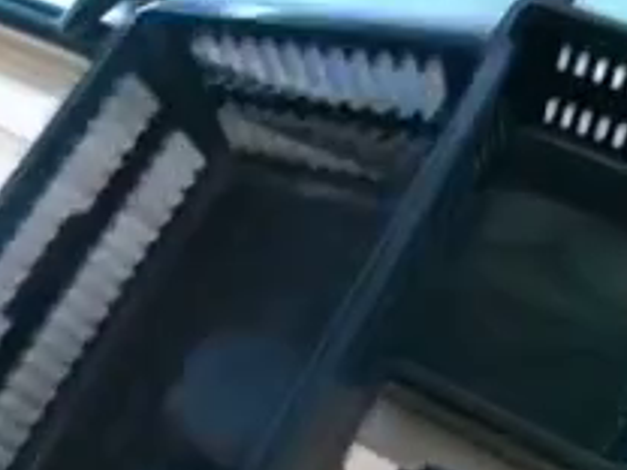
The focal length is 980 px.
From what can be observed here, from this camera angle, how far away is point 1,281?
37.0 centimetres

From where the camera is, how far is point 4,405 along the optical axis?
0.368m

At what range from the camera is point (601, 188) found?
40.7 centimetres

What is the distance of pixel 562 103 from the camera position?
1.317 ft

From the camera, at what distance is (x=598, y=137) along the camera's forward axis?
400 millimetres

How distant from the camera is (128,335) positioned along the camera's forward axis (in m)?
0.398
